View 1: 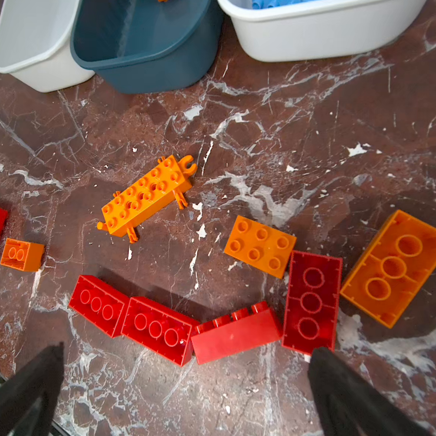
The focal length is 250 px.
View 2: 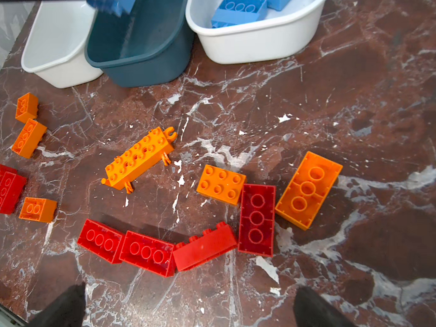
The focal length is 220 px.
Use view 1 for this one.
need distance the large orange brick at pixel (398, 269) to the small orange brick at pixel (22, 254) Close to 0.370 m.
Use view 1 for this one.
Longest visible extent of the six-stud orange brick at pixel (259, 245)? Maybe 0.047 m.
